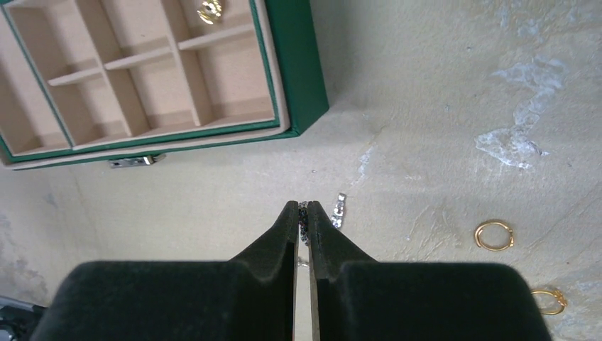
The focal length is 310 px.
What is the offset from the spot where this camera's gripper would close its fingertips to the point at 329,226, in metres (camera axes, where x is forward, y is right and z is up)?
(-0.043, 0.009, -0.002)

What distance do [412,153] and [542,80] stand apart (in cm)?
7.4

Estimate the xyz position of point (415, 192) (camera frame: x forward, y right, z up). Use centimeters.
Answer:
(20.0, 7.1, -1.1)

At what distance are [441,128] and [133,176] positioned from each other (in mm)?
252

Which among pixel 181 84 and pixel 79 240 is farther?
pixel 79 240

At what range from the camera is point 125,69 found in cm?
17.3

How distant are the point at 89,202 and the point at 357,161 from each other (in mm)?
273

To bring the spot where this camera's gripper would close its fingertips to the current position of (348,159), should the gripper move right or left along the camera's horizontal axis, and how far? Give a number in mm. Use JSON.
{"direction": "right", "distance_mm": 29}

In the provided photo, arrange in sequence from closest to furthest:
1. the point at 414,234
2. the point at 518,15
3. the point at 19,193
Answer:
the point at 518,15, the point at 414,234, the point at 19,193

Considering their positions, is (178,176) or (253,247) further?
(178,176)

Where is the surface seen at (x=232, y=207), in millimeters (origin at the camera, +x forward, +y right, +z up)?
(251, -61, -26)

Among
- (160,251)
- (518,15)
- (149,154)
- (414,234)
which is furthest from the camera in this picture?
(160,251)

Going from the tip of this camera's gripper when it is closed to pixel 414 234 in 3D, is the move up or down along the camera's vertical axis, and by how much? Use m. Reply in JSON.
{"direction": "down", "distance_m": 0.026}

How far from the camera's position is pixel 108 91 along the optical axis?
18.8cm

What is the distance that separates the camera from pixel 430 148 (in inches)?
7.31

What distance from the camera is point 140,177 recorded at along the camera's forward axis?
0.883 ft

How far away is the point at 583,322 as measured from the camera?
201mm

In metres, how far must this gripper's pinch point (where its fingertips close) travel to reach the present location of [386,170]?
0.075

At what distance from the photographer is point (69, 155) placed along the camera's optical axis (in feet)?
0.647

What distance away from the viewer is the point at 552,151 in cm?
16.7

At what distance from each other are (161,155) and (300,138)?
0.401ft

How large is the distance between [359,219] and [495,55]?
0.417 ft

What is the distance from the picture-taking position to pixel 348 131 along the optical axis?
0.197 metres

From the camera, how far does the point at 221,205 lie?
25.4 centimetres

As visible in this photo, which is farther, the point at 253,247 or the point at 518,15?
the point at 518,15

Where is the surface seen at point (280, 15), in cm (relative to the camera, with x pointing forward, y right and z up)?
(13.4, -1.1, 6.9)

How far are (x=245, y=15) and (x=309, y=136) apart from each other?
0.084 metres
